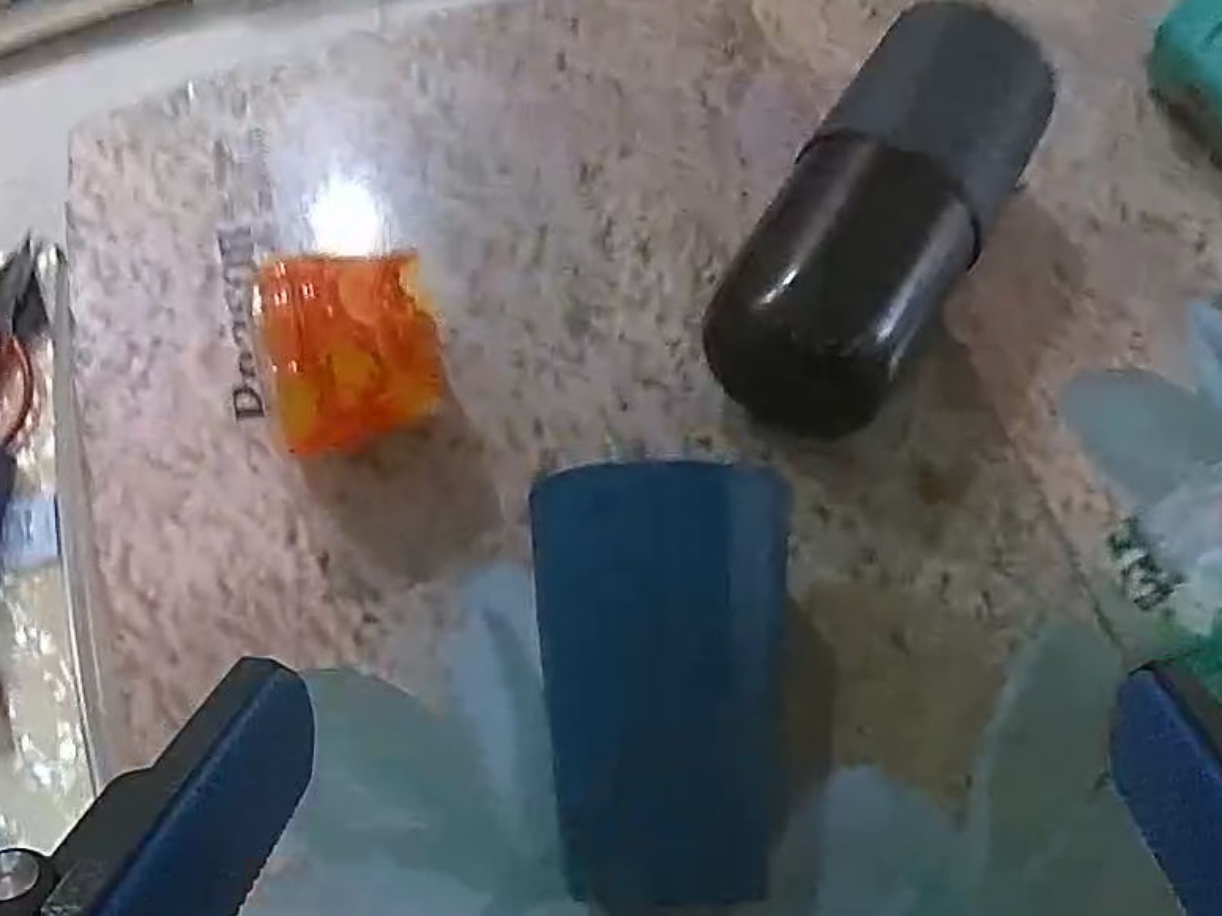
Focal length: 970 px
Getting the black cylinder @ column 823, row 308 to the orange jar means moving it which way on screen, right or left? left
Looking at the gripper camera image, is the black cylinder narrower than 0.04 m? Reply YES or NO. NO
